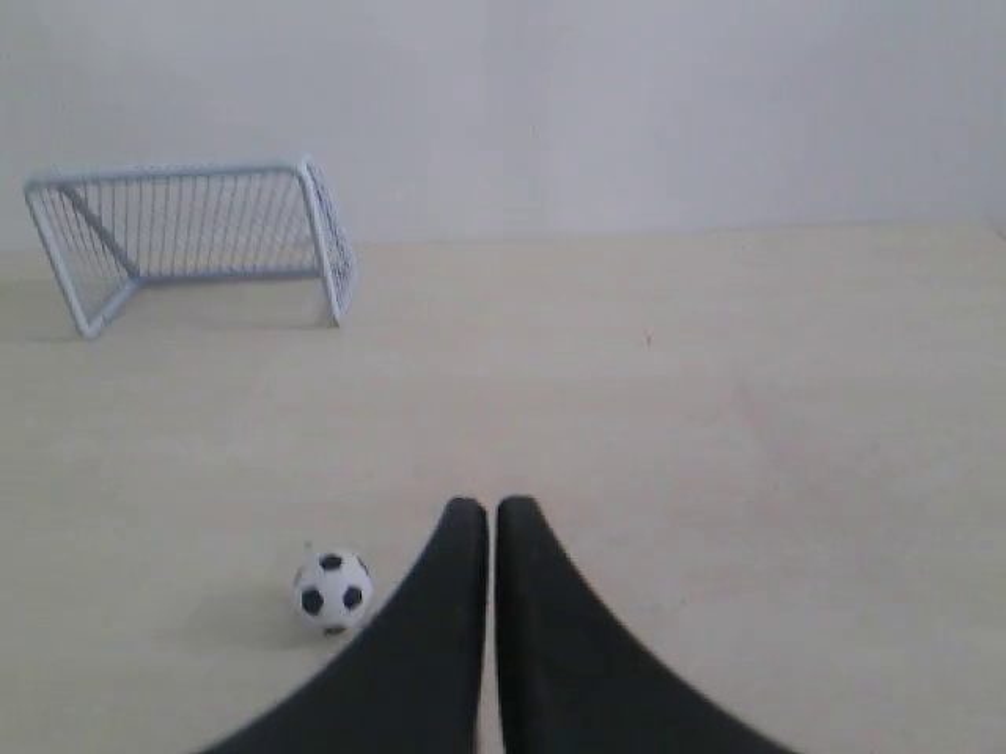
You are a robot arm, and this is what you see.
Which side of the soccer ball at pixel (334, 588) needs a block so the goal at pixel (120, 231) can't slide sideways into it, right or left, from the camera's view?

Left.

To keep the goal at pixel (120, 231) in view, which half of the photo should you cover, the right or left?

Right.

With only the camera's flash lighting them and equally reflective surfaces, which should I tell someone will look brighter, the goal at pixel (120, 231) or the soccer ball at pixel (334, 588)?

The soccer ball.

If they were matching objects, which would take up fewer pixels in this wrist-camera shot, the soccer ball at pixel (334, 588) or the goal at pixel (120, 231)?

The goal.

